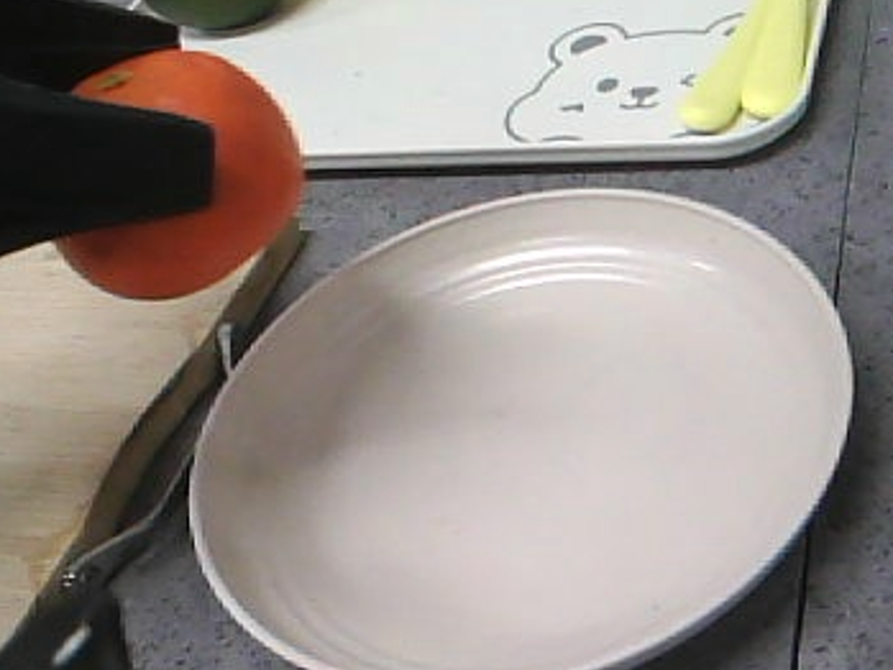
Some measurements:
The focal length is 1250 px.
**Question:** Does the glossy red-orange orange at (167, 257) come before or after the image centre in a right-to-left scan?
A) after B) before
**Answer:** A

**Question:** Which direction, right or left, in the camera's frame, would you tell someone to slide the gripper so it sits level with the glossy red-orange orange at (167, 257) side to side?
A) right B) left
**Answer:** B

